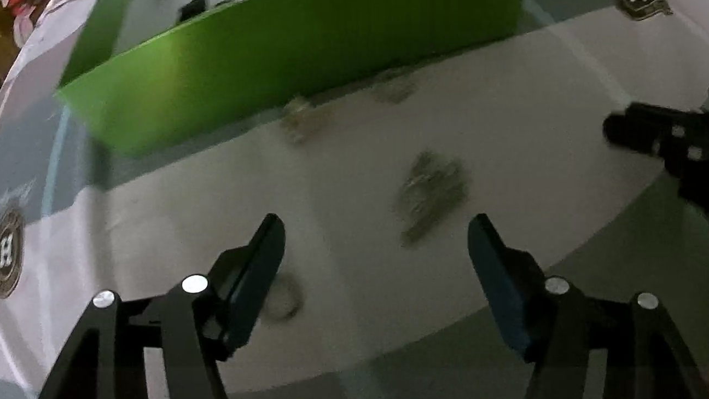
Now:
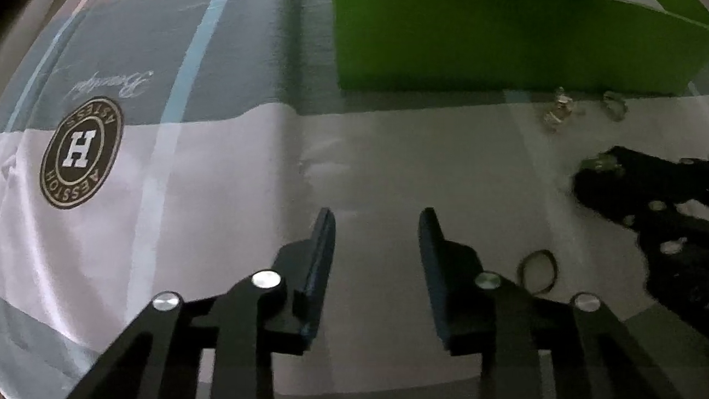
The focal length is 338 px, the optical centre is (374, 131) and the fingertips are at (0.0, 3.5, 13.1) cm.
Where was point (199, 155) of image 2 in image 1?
[58, 237]
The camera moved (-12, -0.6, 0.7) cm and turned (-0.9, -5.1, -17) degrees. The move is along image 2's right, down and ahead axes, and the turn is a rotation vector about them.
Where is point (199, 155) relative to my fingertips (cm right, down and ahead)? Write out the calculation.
Match in image 1: (58, 237)
Lens distortion: too large to triangulate
Depth by eye ≈ 15.2 cm
Right of the camera ≈ -8.7 cm
Down from the camera ≈ 1.2 cm
From the fingertips = (right, down, depth) − fingertips = (-8.7, 1.2, 15.2) − (0.0, 3.5, 13.1) = (-8.7, -2.3, 2.1) cm
Would closing now pinch that exact spot? no
